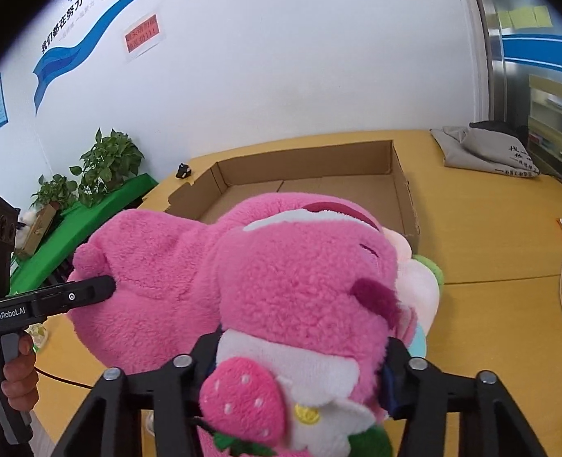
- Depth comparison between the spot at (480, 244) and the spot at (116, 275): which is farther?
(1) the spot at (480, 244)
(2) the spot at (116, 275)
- 1
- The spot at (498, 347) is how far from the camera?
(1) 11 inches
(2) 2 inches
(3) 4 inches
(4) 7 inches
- 4
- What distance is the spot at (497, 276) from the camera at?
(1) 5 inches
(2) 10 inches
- 2
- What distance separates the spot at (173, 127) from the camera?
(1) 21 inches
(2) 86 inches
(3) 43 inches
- 3
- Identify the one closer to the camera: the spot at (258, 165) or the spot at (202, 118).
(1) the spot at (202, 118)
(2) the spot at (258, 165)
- 2
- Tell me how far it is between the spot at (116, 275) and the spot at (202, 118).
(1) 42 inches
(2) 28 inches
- 1
